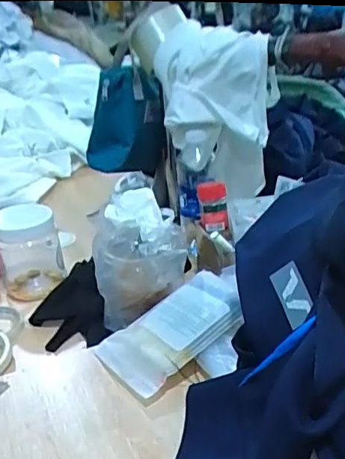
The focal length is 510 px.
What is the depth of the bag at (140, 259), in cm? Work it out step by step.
Opposite edges: (115, 188), (115, 331)
True size ≈ 17.6 cm
Size in the image = 331 - 188 = 143 px
Depth = focal length · true size / size in the image = 510 · 17.6 / 143 = 62.8 cm
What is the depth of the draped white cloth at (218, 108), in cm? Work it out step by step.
Opposite edges: (231, 27), (228, 198)
True size ≈ 28.0 cm
Size in the image = √((231 - 228)² + (198 - 27)²) = 171 px
Depth = focal length · true size / size in the image = 510 · 28.0 / 171 = 83.5 cm
